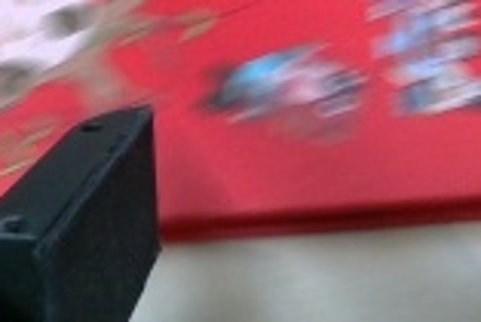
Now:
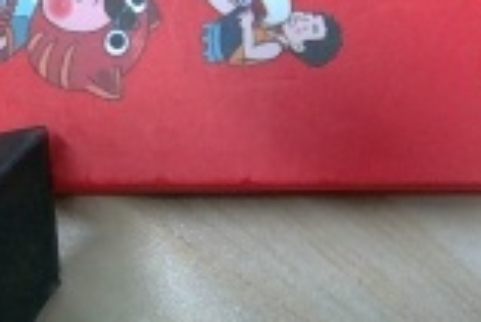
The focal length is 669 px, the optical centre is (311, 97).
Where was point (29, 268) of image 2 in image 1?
on the gripper
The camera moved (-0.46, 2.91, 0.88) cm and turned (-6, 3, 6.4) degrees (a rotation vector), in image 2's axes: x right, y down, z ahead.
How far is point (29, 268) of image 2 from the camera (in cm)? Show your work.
Match in image 1: it moves with the camera, so can't triangulate
Depth ≈ 7.6 cm
